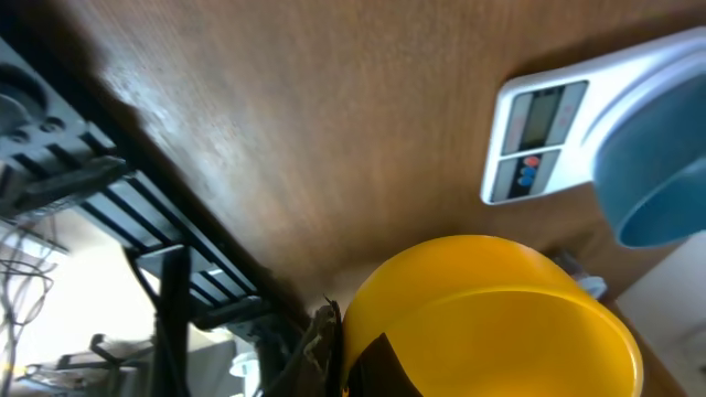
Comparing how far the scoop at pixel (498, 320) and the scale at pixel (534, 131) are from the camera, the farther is the scale.
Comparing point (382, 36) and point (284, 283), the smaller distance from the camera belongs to point (382, 36).
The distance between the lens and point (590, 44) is 10.3 inches.
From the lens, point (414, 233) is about 16.4 inches away.
